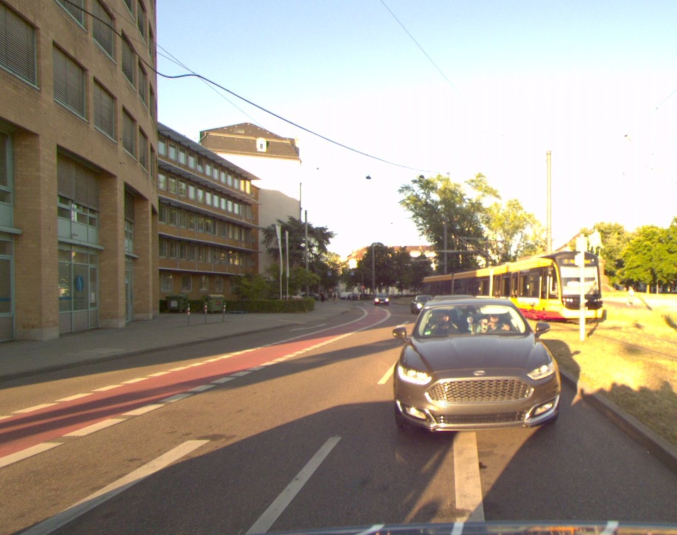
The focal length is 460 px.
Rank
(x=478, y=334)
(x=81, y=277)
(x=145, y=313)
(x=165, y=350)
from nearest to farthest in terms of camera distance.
(x=478, y=334)
(x=165, y=350)
(x=81, y=277)
(x=145, y=313)

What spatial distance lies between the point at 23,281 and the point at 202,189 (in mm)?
36689

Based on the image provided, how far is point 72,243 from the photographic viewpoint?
2082 centimetres

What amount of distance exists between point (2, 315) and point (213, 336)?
20.3 ft

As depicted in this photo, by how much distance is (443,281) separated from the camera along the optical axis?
149 ft

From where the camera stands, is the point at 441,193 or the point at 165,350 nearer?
the point at 165,350

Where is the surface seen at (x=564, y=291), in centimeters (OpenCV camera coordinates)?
(1052, 106, 1925)

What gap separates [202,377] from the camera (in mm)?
10826

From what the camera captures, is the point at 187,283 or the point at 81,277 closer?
the point at 81,277

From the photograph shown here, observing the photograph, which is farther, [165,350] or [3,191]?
[3,191]

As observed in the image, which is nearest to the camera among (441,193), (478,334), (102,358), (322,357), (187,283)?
(478,334)

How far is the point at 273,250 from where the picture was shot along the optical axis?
213 feet

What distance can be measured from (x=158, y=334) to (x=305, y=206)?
165 ft

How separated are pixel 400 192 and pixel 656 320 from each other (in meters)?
51.5

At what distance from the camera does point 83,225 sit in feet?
73.6

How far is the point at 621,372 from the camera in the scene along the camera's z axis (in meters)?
7.46

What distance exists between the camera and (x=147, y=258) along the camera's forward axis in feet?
95.6

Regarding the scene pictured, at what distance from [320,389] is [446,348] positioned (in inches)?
144

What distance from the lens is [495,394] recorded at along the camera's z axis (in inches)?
158

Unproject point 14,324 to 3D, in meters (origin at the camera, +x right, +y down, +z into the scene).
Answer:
(-9.91, 1.95, 17.99)

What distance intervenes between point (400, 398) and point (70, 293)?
19.7 meters

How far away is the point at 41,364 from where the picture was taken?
1376 cm

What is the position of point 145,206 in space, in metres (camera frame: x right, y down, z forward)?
(-9.91, -3.24, 29.27)
